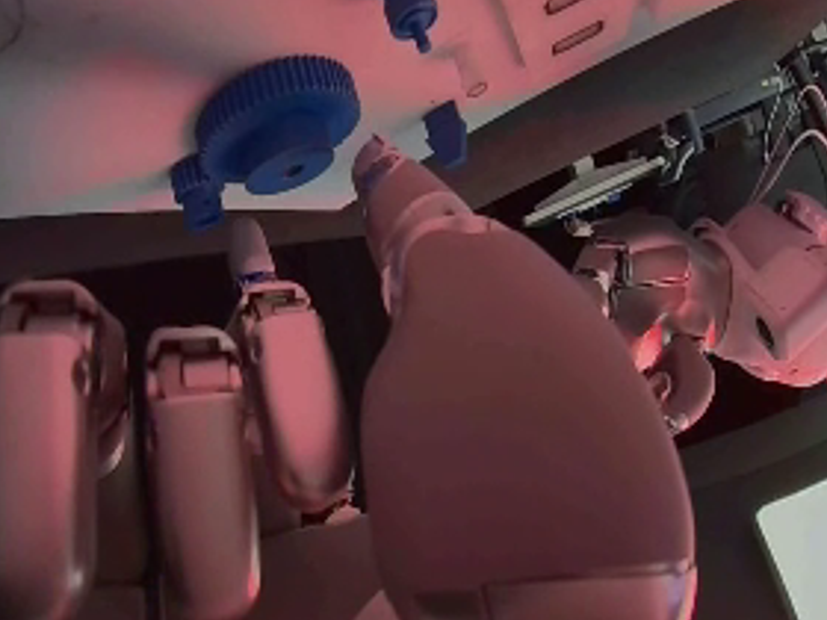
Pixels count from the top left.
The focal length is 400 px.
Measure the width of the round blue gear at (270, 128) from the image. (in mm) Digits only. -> 55
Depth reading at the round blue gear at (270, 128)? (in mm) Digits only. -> 124
